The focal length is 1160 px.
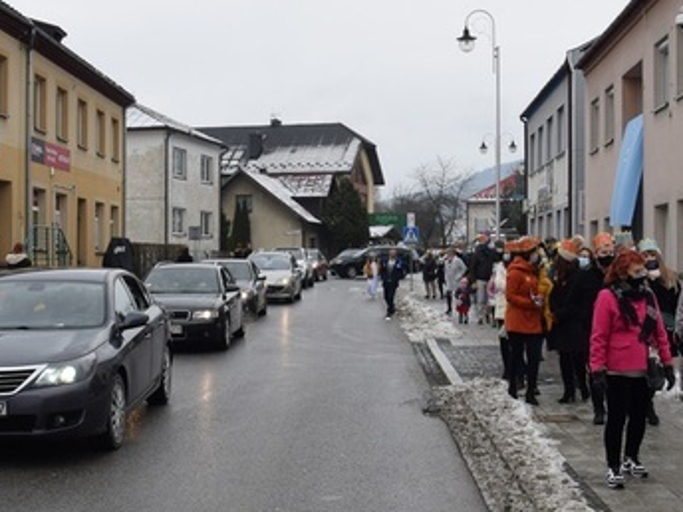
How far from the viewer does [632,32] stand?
2881 cm

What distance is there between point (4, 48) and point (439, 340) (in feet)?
51.3

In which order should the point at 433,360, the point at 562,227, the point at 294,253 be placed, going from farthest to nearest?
the point at 294,253 > the point at 562,227 > the point at 433,360

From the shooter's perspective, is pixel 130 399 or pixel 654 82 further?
pixel 654 82

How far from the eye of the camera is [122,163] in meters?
44.7

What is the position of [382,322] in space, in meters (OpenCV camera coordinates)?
(0.94, 1.55, 27.11)

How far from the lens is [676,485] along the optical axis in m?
8.23

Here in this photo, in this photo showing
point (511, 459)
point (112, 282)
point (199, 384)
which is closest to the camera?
point (511, 459)

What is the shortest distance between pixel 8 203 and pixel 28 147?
6.17 ft

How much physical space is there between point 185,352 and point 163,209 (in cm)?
3480

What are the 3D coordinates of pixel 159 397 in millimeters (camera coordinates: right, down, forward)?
(-1944, 1518, 12314)

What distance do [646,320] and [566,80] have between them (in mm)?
33846

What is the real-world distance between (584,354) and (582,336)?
0.42 meters

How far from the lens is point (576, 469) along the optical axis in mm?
8785

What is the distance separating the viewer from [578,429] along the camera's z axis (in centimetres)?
1075

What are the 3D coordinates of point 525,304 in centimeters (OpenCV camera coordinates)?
(192, 51, 1228)

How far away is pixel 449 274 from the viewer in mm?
27668

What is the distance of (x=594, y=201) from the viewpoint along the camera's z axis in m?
34.5

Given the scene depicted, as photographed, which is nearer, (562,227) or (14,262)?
(14,262)

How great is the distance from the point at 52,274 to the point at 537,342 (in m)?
5.12

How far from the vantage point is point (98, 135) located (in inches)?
1612

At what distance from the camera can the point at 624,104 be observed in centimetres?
3014

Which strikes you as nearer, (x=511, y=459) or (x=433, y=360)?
(x=511, y=459)
